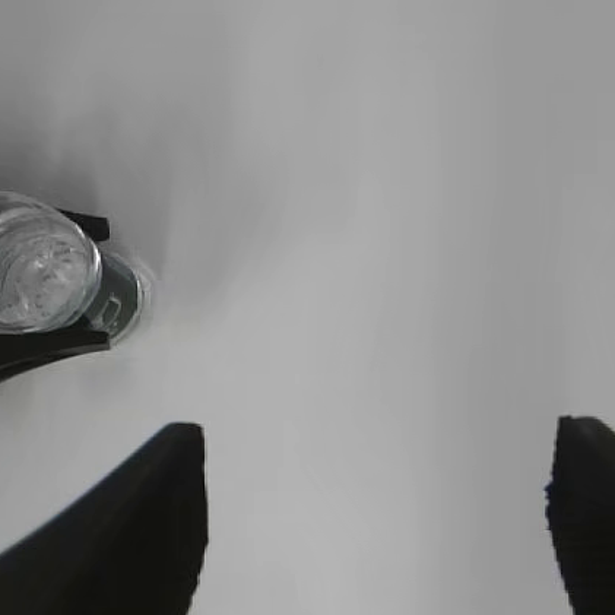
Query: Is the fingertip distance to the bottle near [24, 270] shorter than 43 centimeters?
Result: Yep
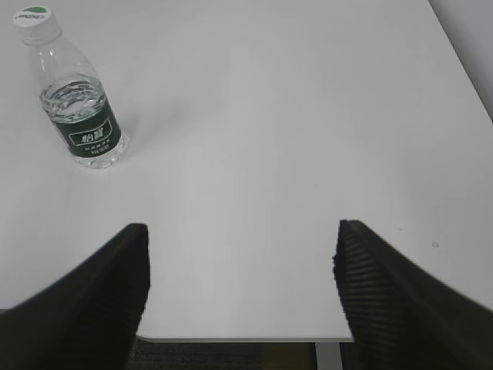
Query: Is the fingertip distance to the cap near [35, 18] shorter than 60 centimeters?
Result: Yep
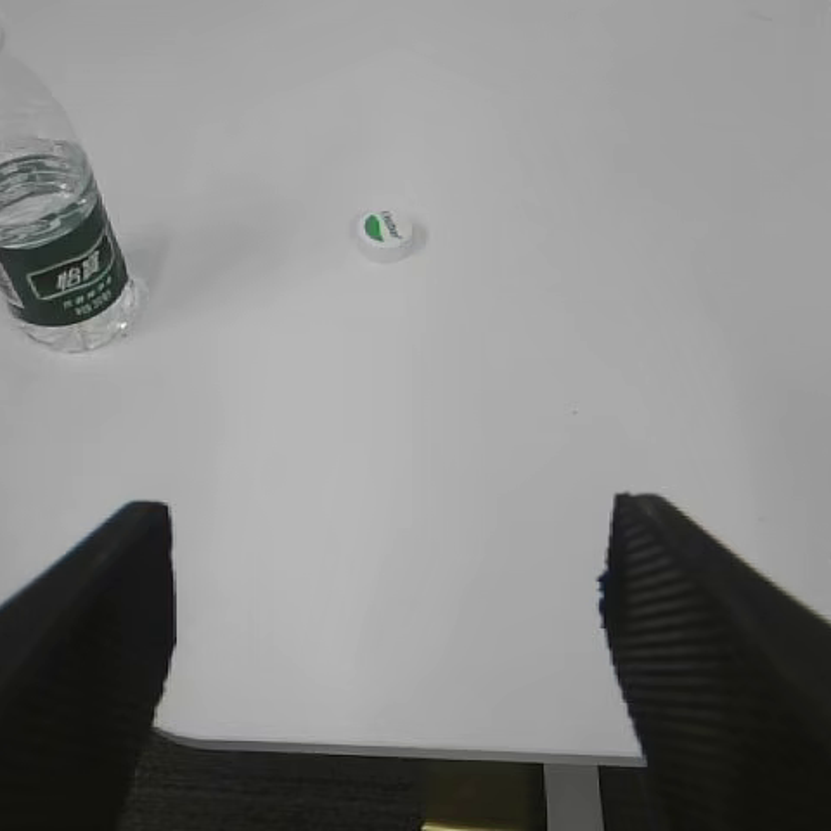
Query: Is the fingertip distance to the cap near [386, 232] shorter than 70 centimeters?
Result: Yep
